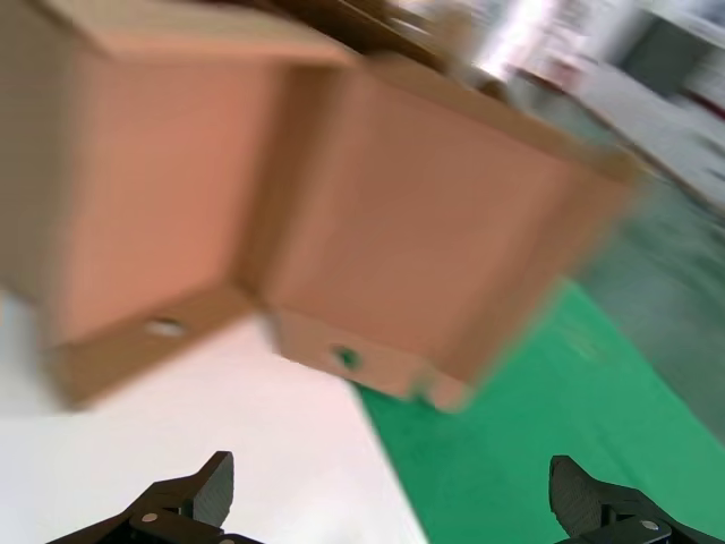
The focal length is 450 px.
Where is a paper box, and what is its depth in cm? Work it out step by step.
Location: (446, 209)
Edges: (304, 190), (545, 293)
Span in the image = sqrt((545 - 304)^2 + (293 - 190)^2) = 262 px
Physical span: about 21.2 cm
Distance from the camera = focal length * physical span / span in the image = 450 * 21.2 / 262 = 36.4 cm
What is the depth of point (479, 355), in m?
0.41
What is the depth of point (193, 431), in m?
0.32
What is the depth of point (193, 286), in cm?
40.0
